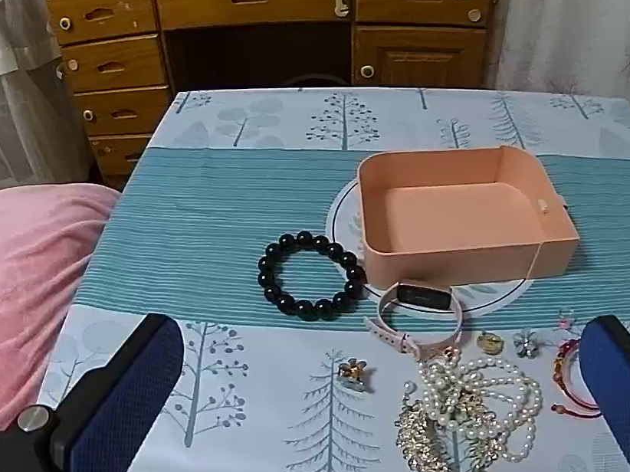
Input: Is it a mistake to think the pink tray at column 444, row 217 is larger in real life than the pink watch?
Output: no
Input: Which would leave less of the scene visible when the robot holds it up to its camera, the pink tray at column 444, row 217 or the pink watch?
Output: the pink tray
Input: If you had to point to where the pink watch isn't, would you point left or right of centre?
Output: left
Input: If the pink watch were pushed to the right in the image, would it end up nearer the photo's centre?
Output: no
